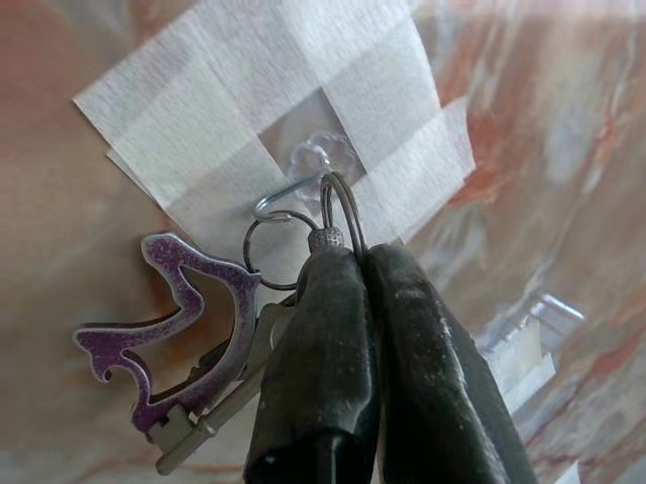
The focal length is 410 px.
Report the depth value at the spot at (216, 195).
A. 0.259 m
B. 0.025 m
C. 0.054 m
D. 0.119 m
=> D
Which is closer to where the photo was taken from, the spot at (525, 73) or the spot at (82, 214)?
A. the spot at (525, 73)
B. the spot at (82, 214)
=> B
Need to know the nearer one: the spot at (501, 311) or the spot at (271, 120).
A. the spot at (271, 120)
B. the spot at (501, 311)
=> A
